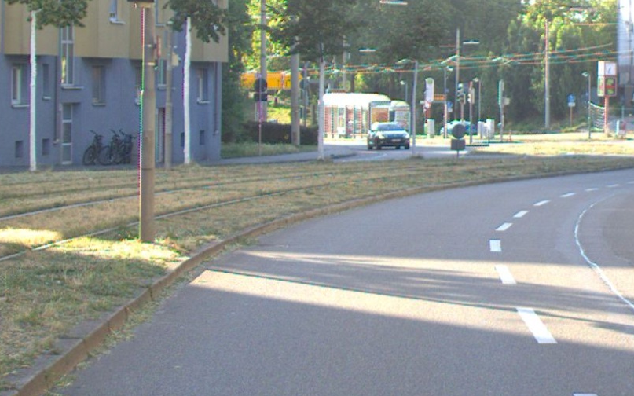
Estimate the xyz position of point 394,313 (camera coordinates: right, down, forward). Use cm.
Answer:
(55, 80, 1882)

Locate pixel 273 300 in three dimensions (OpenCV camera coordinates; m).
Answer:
(-0.32, 0.75, 19.91)

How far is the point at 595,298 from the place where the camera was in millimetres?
20578

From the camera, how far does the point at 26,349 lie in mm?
14780

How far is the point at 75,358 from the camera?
14.6 metres

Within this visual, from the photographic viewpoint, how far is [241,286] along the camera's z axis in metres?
21.5

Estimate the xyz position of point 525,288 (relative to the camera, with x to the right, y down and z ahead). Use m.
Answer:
(1.68, 0.72, 21.65)

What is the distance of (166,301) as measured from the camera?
19197 millimetres

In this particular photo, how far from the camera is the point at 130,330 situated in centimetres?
1690

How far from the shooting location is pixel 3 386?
42.1ft

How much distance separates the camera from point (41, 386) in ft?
42.4

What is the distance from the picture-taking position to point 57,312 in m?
16.5

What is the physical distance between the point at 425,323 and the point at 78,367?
15.1ft
